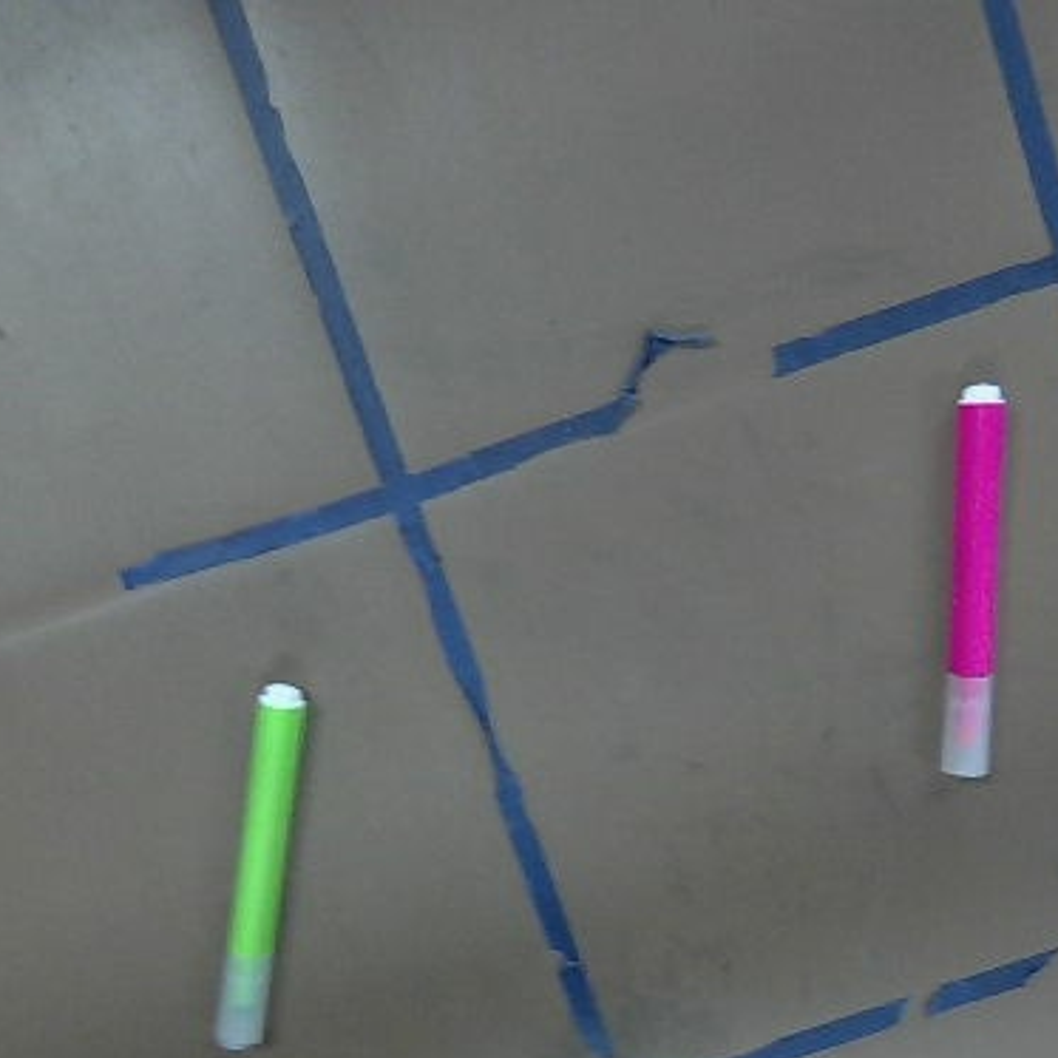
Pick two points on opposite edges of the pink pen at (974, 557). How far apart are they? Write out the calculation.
Actual size ≈ 13.4 cm
Opposite edges: (964, 776), (983, 385)
Size in the image = √((983 - 964)² + (776 - 385)²) = 391 px
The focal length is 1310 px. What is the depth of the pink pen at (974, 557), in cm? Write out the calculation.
Depth = focal length × actual size / size in the image = 1310 × 13.4 / 391 = 44.9 cm
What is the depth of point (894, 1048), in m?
0.485
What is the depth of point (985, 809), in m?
0.471
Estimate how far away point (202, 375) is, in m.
0.444
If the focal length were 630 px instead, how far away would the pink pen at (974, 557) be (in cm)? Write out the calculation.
Depth = focal length × actual size / size in the image = 630 × 13.4 / 391 = 21.6 cm
